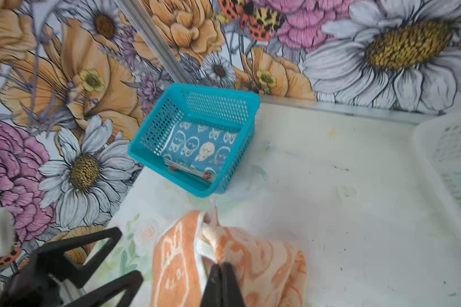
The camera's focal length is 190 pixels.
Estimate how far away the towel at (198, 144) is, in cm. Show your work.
Physical size ≈ 13.9 cm
Edge pixels: (189, 171), (205, 125)
Size in the image = √((205 − 189)² + (171 − 125)²) = 49 px
Depth = focal length × physical size ÷ size in the image = 190 × 13.9 ÷ 49 = 53.9 cm
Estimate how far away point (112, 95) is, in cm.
58.4
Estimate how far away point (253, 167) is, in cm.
49.3
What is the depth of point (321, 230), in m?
0.372
